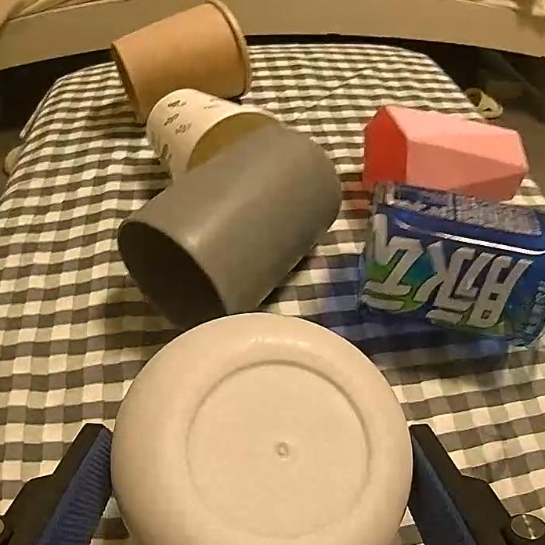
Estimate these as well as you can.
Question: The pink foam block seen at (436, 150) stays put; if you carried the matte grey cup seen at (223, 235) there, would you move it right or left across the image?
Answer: right

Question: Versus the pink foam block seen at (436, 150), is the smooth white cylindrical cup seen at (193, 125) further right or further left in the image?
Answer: left

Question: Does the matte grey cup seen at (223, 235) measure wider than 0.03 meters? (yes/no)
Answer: yes

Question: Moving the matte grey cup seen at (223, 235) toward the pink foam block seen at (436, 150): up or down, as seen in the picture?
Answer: up

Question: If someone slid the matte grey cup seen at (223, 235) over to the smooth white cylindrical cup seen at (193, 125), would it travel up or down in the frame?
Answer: up

